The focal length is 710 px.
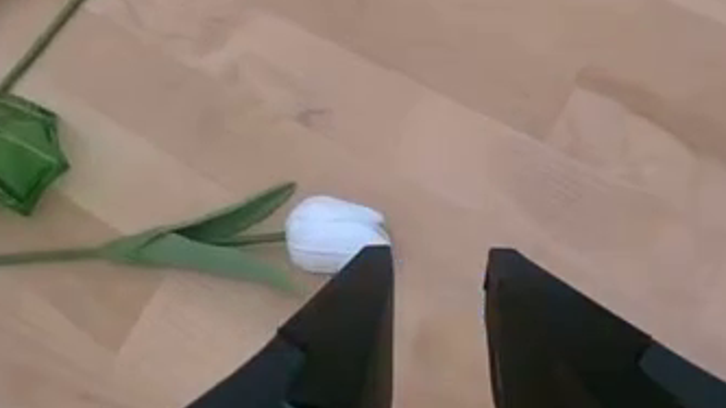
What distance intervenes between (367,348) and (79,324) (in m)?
0.315

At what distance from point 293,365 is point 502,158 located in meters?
0.278

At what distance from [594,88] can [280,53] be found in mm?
162

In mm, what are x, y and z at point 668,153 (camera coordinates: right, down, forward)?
(141, -23, 319)

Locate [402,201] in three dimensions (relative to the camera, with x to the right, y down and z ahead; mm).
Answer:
(19, -2, 337)

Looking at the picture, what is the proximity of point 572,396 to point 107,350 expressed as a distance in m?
0.313

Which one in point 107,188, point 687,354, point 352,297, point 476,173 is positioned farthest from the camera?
point 107,188

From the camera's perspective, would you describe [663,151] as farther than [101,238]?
No

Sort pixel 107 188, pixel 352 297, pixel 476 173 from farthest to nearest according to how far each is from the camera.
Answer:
pixel 107 188 → pixel 476 173 → pixel 352 297

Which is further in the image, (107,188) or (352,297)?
(107,188)

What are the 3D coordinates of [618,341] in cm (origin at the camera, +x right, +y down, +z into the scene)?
(2.7, 1.4, 7.4)

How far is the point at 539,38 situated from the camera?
1.132 ft

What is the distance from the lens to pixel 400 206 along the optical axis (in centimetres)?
33.6

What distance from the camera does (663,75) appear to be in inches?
12.93

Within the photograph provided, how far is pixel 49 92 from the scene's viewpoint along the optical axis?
390mm

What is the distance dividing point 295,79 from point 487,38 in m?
0.101

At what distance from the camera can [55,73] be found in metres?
0.393

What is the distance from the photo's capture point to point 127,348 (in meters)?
0.343

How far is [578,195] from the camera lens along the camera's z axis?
322 millimetres

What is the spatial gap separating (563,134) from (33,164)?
0.860ft

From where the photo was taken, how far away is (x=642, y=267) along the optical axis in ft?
1.013

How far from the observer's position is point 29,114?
0.360 meters
